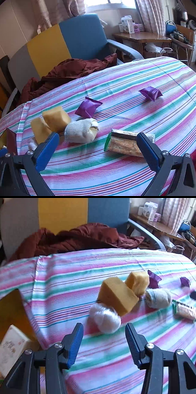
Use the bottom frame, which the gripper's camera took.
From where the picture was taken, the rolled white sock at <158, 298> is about 23.5 cm away.
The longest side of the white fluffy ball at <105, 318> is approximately 7.0 cm.
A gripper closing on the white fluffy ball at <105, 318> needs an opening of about 4.3 cm.
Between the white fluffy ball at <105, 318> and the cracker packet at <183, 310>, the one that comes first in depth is the white fluffy ball.
